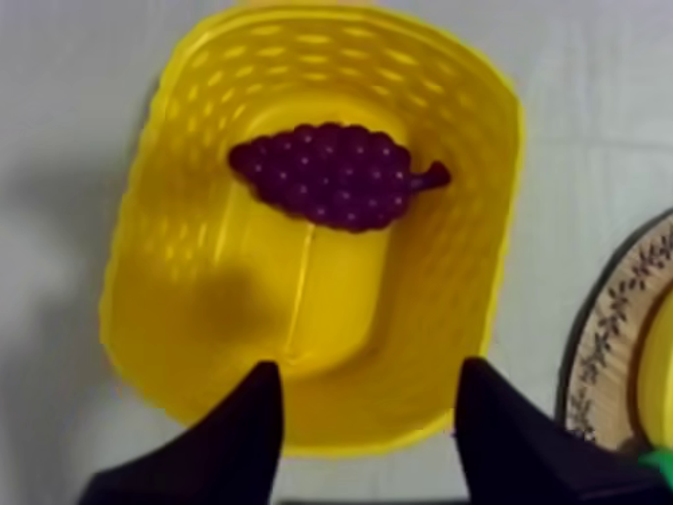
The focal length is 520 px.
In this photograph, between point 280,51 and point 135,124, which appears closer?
point 280,51

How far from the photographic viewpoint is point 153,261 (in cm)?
28.8

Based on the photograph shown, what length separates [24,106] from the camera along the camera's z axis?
36.4cm

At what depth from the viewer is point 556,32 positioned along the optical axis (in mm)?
372

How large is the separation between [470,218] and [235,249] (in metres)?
0.162

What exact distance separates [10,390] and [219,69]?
301 mm

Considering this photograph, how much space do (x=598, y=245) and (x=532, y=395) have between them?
0.411 feet

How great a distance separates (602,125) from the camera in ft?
1.207

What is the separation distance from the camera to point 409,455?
352 millimetres

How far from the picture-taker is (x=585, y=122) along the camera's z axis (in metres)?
0.368

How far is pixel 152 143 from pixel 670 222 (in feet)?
1.236

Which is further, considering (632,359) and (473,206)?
(632,359)

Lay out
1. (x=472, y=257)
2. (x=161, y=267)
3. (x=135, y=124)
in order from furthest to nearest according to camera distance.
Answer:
(x=135, y=124) > (x=161, y=267) > (x=472, y=257)

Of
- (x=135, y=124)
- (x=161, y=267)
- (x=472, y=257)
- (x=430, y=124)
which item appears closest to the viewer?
(x=472, y=257)

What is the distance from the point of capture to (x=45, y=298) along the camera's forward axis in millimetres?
357

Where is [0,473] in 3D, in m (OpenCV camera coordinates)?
(-0.290, 0.187, 0.347)

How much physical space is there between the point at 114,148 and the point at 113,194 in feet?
0.115

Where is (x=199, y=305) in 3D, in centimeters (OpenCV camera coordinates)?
(-9.2, 3.6, 34.2)

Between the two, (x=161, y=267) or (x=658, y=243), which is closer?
(x=161, y=267)

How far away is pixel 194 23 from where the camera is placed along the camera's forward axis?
0.369m

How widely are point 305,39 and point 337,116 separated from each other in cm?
8.0

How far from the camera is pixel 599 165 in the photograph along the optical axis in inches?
14.41

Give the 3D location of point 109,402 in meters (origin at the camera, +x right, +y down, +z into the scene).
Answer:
(-0.171, 0.112, 0.353)
